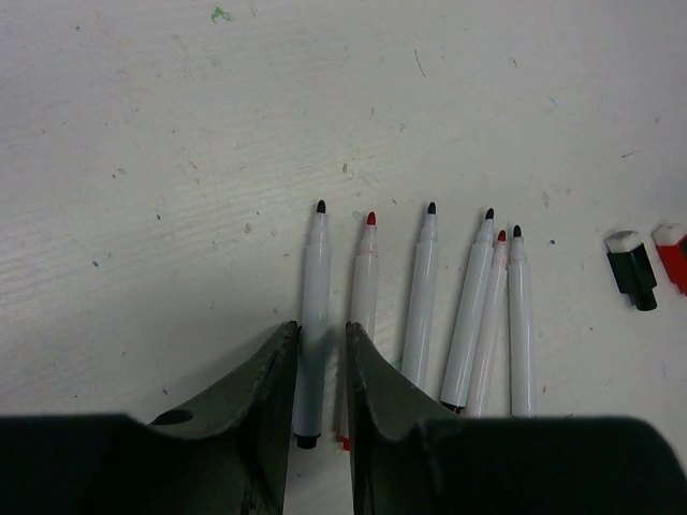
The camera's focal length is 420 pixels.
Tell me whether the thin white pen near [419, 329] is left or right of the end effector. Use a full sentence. In the photo, the thin white pen near [419, 329] is found to the right of the gripper.
